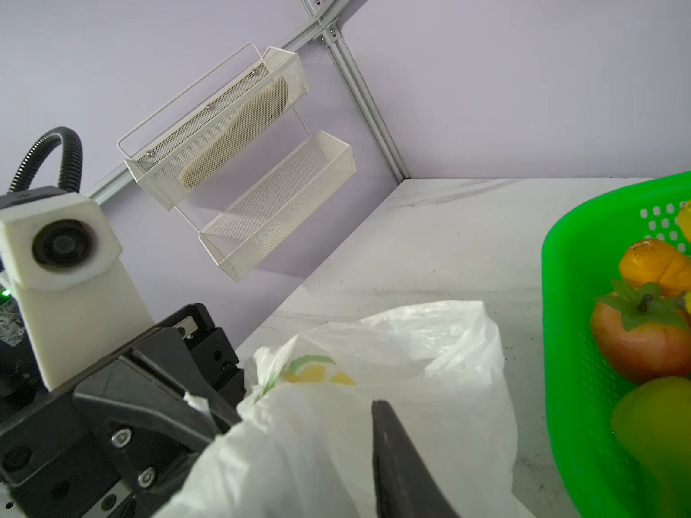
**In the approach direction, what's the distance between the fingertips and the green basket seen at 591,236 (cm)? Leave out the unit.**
17.1

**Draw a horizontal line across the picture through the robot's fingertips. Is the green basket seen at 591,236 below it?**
no

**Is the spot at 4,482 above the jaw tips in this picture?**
no

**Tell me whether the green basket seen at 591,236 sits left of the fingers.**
no

